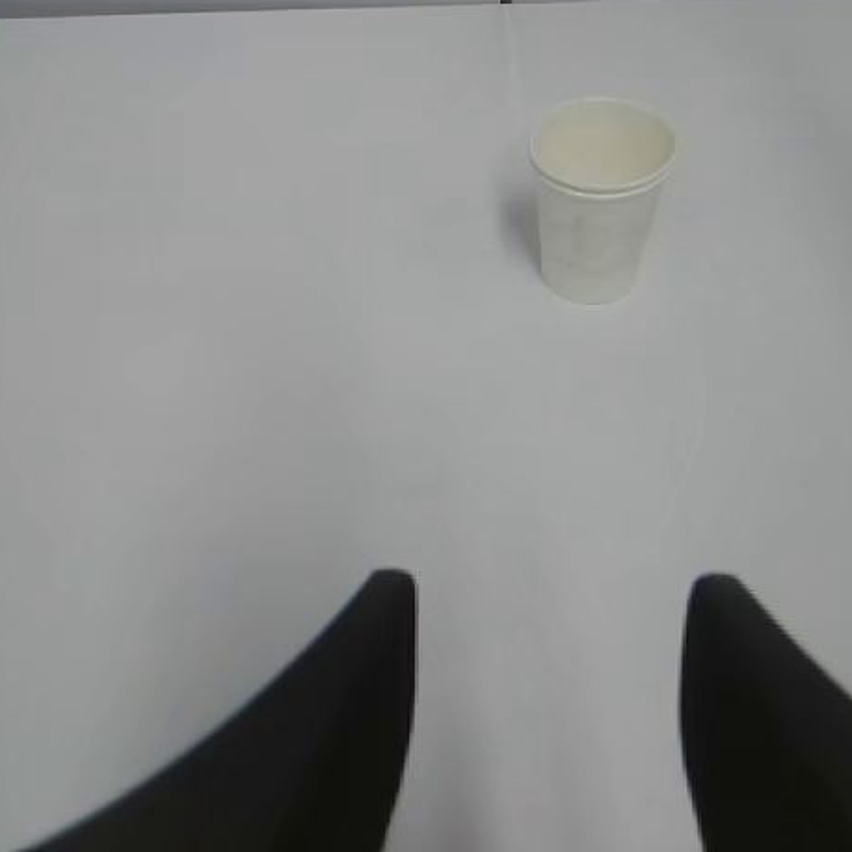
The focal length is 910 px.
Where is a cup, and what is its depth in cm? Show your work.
Pixel: (601, 153)
Edge pixels: (556, 292), (618, 99)
Apparent size = √((618 − 556)² + (292 − 99)²) = 203 px
True size ≈ 10.1 cm
Depth = focal length × true size / apparent size = 910 × 10.1 / 203 = 45.3 cm
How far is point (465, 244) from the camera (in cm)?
50.4
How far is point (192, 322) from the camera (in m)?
0.457
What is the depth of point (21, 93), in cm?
57.6
